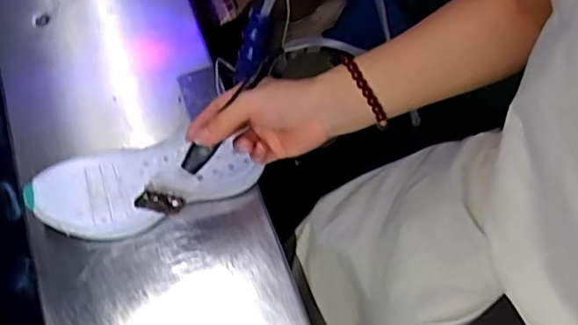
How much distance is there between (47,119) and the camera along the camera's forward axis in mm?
684

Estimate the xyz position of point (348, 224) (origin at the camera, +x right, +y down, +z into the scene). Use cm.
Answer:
(5.8, 6.1, 57.5)

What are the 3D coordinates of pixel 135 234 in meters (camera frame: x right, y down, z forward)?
(-0.153, 0.072, 0.582)

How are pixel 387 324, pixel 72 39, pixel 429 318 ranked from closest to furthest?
pixel 429 318
pixel 387 324
pixel 72 39

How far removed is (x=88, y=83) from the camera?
68.7 cm

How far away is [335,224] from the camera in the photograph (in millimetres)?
591

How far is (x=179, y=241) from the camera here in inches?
22.92

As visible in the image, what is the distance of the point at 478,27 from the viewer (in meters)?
0.43

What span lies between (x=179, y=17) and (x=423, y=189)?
0.38 meters

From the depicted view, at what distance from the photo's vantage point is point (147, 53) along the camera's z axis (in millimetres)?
689

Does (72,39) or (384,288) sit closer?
(384,288)

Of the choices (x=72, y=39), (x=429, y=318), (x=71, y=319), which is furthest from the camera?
(x=72, y=39)

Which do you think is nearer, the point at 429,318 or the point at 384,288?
the point at 429,318

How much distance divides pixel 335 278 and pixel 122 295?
20.6cm

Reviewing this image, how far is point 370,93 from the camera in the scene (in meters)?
0.45

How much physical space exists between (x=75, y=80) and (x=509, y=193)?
20.64 inches

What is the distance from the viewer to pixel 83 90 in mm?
687

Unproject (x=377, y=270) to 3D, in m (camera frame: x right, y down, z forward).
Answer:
(0.076, 0.093, 0.503)

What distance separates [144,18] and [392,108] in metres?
0.38

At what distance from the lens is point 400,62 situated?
442 mm

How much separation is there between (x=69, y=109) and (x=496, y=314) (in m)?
0.52

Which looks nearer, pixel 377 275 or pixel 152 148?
pixel 377 275

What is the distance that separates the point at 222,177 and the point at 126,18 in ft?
0.85
